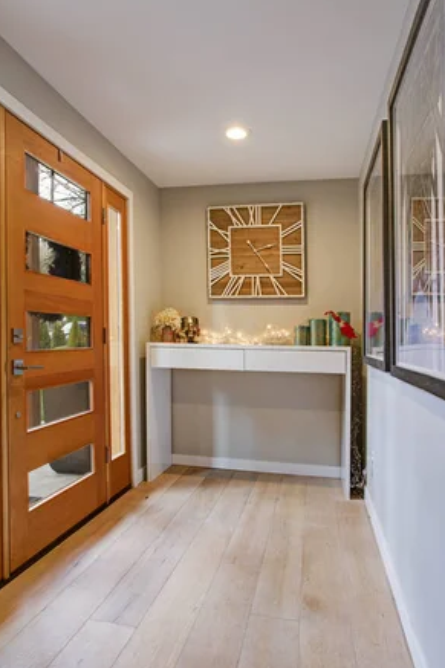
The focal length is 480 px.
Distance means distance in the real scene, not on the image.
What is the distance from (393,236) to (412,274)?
43cm

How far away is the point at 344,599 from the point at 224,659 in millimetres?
636

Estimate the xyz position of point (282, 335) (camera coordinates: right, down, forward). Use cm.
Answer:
(48, 2, 389)

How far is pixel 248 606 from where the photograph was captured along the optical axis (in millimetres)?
1926

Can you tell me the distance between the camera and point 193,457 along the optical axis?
4.03m

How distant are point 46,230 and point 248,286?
1.88 meters

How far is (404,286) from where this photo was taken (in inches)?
71.4

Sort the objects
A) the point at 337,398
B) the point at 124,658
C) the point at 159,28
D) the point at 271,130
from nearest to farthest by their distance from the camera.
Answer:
the point at 124,658 → the point at 159,28 → the point at 271,130 → the point at 337,398

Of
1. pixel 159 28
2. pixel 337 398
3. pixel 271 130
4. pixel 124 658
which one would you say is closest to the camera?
pixel 124 658

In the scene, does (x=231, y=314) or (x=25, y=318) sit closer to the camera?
(x=25, y=318)

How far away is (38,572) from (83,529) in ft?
1.65

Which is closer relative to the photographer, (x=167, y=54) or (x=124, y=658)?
(x=124, y=658)

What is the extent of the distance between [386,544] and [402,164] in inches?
67.6

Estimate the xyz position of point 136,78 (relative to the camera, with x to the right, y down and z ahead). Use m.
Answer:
(-0.42, -1.26, 2.38)

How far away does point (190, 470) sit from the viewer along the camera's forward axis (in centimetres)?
392

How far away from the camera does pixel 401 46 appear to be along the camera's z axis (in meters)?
2.05

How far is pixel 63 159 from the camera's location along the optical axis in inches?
103

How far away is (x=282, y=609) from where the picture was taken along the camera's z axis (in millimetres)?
1906

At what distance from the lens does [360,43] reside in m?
2.13

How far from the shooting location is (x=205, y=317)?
406 centimetres

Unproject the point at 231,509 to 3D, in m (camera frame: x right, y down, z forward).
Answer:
(0.06, 1.12, 3.02)

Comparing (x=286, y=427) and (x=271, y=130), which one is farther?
(x=286, y=427)

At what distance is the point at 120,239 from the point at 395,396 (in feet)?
7.08
